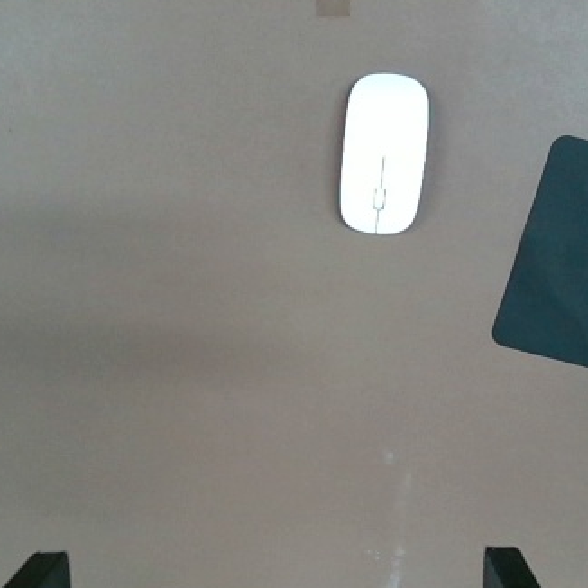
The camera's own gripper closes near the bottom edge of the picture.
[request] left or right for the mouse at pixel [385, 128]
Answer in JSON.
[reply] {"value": "right"}
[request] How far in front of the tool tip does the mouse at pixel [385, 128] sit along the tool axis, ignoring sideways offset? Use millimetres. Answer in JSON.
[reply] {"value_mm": 338}
